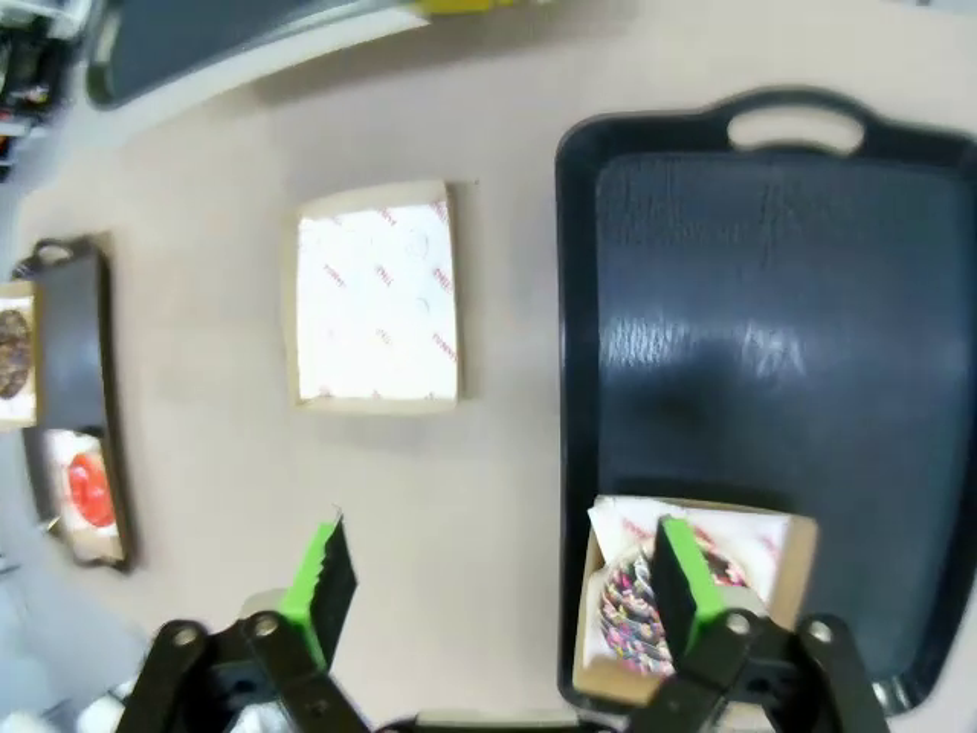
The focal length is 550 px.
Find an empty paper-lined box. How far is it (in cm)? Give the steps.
Position in the image: (377, 298)
Edges: (363, 187), (378, 413)
Apparent size = sqrt((378 - 363)^2 + (413 - 187)^2) = 226 px
True size ≈ 16.3 cm
Depth = focal length * true size / apparent size = 550 * 16.3 / 226 = 39.7 cm
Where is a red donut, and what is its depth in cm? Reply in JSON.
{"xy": [86, 489], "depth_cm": 50.9}
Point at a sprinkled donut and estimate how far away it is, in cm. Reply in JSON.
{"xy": [628, 607], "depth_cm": 30.6}
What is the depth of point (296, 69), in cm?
38.4
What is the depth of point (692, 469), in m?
0.32
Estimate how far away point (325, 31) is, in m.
0.37
